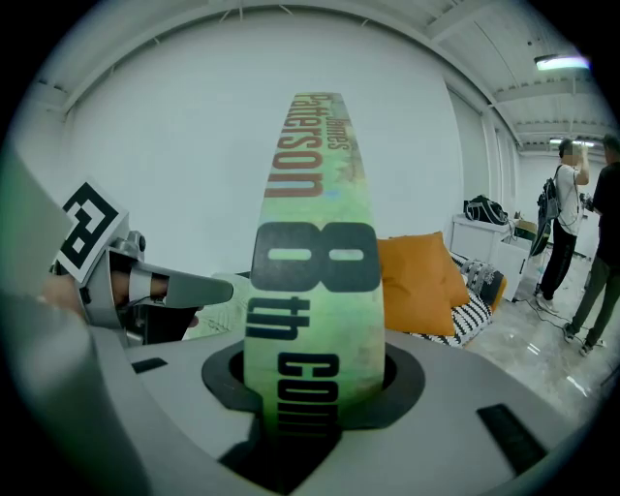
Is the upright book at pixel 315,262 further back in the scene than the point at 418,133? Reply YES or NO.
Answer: NO
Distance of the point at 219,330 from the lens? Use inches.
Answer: 18 in
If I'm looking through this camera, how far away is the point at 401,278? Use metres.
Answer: 0.63 m
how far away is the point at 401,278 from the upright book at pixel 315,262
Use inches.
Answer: 28 in
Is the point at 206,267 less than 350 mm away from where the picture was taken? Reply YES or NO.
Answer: NO
